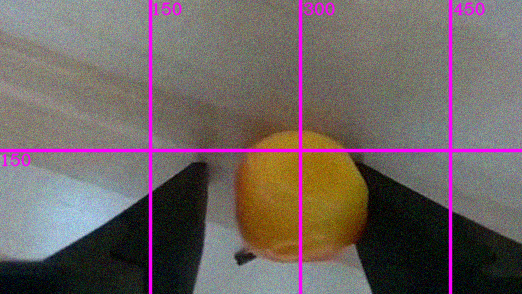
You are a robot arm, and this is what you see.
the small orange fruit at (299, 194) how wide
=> Around 0.030 m, I'd say.
